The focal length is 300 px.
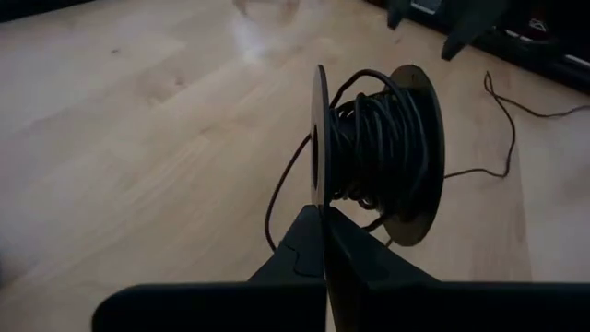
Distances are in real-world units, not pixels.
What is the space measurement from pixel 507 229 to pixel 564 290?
242 millimetres

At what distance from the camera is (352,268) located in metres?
0.066

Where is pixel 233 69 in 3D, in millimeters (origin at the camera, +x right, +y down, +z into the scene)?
(-62, -97, 293)

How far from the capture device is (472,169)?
0.905 feet

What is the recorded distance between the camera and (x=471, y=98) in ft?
1.217

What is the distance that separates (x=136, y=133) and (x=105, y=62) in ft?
0.313

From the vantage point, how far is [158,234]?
0.551 ft

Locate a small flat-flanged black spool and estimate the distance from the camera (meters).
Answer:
(378, 152), 0.100 meters

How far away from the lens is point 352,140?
4.11 inches

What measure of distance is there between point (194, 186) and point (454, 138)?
25.5cm

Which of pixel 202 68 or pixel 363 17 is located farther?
pixel 363 17

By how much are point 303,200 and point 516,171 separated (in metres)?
0.226

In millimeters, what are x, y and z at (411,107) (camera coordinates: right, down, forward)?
(39, -21, 102)

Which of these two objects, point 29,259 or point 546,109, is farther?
point 546,109

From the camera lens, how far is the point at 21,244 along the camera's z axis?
0.148 meters

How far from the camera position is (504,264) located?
21.1 cm

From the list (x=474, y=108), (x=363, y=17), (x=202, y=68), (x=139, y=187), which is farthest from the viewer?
(x=363, y=17)

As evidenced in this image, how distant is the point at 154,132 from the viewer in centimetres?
21.7
